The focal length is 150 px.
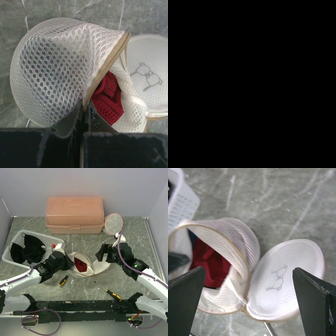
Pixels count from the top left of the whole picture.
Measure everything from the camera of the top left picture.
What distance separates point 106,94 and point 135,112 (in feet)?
0.185

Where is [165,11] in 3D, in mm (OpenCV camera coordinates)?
(222, -198, 395)

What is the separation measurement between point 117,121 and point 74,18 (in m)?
0.180

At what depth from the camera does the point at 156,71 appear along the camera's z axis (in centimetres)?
27.5

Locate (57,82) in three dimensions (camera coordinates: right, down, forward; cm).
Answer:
(-2.5, -0.1, 14.6)

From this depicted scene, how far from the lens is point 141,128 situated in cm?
21.3

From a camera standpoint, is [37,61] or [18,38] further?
[18,38]

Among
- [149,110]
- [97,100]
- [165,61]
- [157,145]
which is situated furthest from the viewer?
[165,61]

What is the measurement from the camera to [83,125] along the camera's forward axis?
86mm

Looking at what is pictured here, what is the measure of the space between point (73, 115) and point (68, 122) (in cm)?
1.2

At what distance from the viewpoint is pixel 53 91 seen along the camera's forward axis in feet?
0.482

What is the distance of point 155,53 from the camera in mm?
282

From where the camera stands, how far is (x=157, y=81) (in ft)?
0.888

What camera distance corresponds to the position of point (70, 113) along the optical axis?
10.5 centimetres

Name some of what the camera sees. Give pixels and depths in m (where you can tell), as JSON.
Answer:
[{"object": "red bra", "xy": [106, 99], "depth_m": 0.182}, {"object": "white mesh dome-shaped laundry bag", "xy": [49, 66]}]

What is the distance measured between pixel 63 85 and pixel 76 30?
53mm

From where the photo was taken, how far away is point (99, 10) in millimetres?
280

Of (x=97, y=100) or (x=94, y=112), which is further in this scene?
(x=97, y=100)
